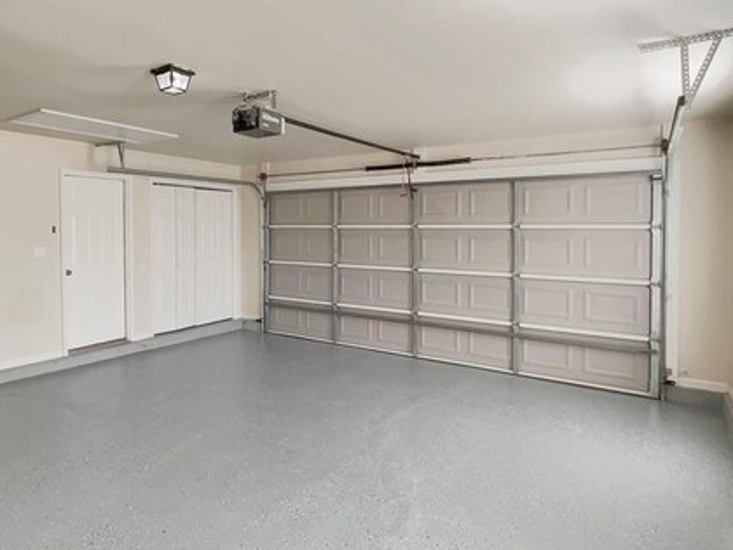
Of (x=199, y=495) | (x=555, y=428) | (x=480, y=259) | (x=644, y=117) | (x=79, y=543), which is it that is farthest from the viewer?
(x=480, y=259)

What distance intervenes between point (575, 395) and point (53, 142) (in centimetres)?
544

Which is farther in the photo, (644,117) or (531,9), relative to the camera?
(644,117)

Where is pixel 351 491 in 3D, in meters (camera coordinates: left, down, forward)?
(0.08, 1.16, 3.01)

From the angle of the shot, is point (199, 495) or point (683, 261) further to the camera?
point (683, 261)

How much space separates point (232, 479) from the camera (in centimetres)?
308

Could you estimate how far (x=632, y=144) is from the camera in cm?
547

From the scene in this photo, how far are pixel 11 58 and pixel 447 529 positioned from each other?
3.38m

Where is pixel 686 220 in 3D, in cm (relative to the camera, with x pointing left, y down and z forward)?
(-261, -42, 516)

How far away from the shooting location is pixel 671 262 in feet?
17.1

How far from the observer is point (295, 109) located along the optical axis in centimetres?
451

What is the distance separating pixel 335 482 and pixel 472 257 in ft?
11.8

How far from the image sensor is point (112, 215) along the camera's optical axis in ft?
20.4

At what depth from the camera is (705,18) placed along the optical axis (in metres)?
2.89

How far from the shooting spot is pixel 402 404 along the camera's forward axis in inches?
187

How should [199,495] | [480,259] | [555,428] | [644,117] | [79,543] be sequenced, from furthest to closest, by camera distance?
1. [480,259]
2. [644,117]
3. [555,428]
4. [199,495]
5. [79,543]

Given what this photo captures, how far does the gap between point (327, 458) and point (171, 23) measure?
251cm

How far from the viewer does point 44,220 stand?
5420 mm

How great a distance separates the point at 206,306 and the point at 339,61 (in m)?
4.84

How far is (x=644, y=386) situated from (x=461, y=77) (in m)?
3.23

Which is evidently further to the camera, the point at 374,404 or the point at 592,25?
the point at 374,404

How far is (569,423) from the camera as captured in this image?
4.36 m

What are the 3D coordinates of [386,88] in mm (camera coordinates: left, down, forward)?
(-111, -1224, 3990)
